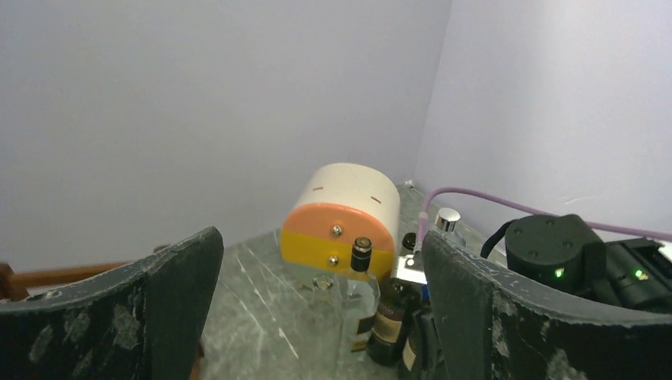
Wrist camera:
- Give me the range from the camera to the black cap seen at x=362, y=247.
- 19.4 inches
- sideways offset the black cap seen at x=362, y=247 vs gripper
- right by 1.7 inches
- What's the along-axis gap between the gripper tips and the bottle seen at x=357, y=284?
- 5.6 inches
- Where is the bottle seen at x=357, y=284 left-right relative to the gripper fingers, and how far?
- right by 1.6 inches
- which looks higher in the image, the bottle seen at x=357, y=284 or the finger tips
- the finger tips
